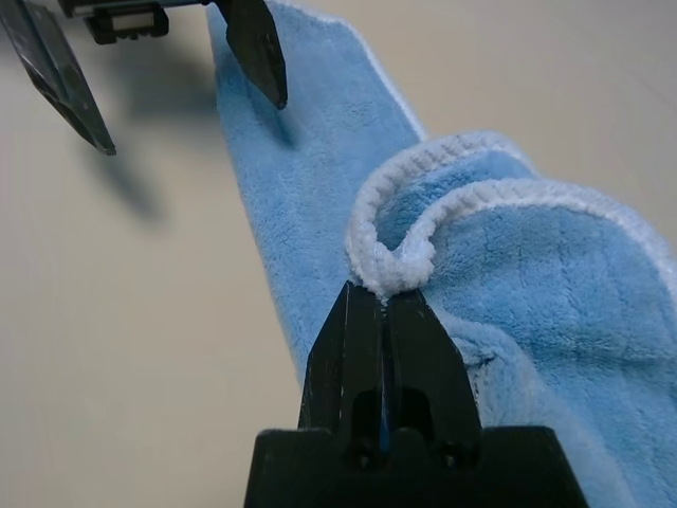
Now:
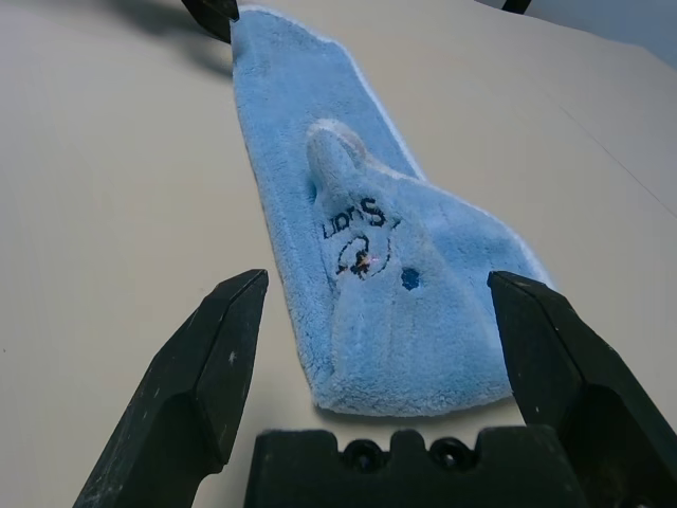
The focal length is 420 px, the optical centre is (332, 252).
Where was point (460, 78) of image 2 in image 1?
[494, 47]
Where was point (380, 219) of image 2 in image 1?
moved
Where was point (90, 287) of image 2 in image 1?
[35, 480]
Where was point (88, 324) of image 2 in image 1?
out of view
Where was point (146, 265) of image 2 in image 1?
[111, 425]
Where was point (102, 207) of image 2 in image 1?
[50, 342]
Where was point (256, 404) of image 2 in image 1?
out of view
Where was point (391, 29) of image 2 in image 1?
out of view
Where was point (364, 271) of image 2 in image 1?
hidden
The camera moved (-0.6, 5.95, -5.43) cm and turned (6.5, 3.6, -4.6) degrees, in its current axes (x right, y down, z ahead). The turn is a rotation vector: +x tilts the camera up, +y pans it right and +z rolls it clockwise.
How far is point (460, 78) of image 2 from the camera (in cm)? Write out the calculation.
Match in image 1: (494, 47)
Lens distortion: small
Without the rotation = (494, 47) rotated by (-6.5, -3.6, 4.6) degrees = (471, 118)
Parallax in y = 118 - 78 = 40 px
Pixels from centre = 118 - 252 = -134 px
Depth = (focal length * move down - pixels from centre * move ahead) / parallax = (420 * 5.95 - (-134) * (-5.43)) / 40 = (2499 - 727.62) / 40 = 1771.38 / 40 = 44.3 cm
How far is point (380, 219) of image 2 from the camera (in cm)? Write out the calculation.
Match in image 1: it moved, so can't triangulate
Depth by eye ~ 19.4 cm
